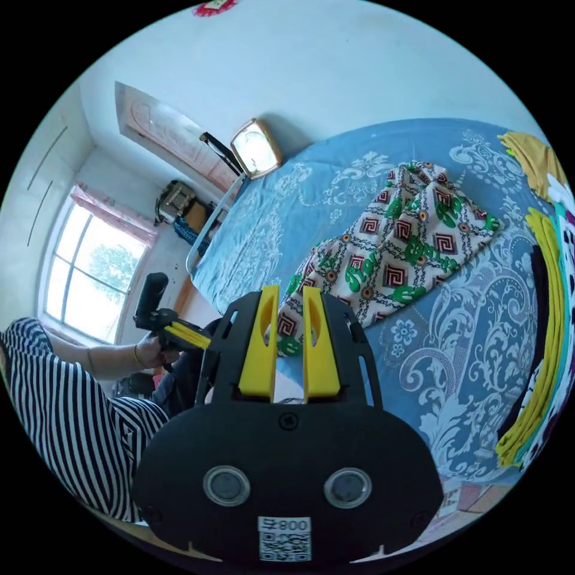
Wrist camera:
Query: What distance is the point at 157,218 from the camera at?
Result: 211.3 cm
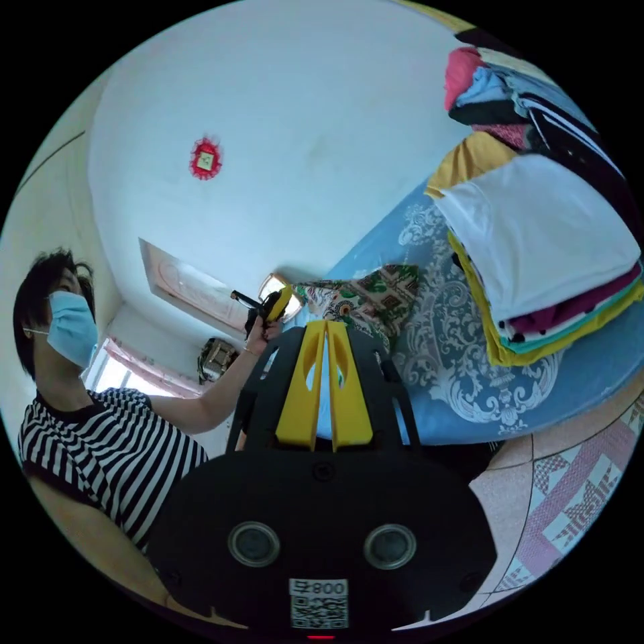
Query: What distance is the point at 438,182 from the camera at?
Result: 49.6 cm
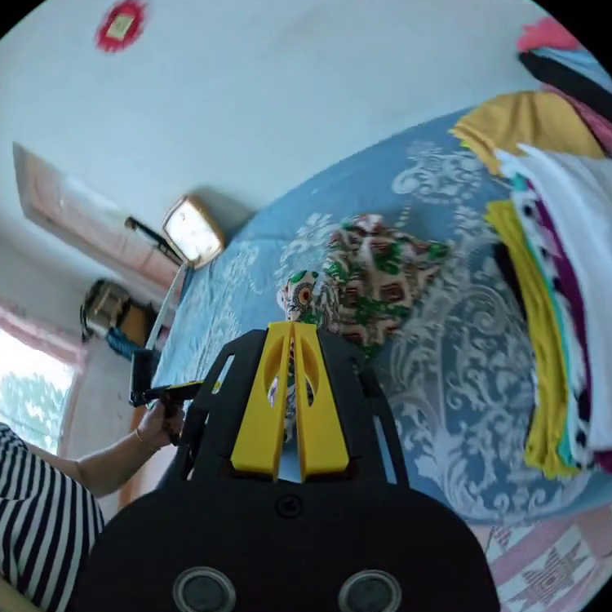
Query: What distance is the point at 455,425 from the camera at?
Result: 24.1 cm
